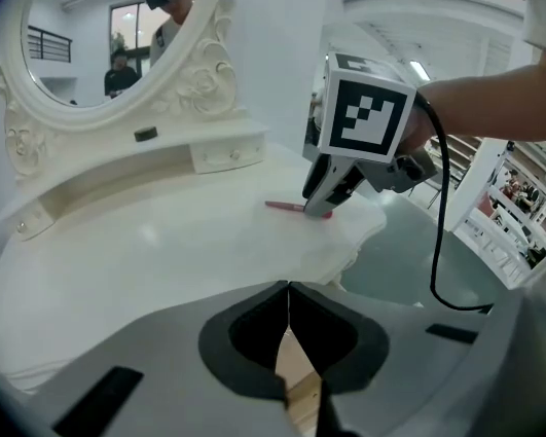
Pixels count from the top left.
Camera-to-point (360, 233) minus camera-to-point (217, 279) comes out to fifty-eight millimetres.
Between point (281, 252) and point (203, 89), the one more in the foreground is point (281, 252).
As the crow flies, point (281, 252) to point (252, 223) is sixty-seven millimetres.
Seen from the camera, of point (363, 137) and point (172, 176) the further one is point (172, 176).
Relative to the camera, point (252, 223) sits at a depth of two hundred forty-three millimetres.
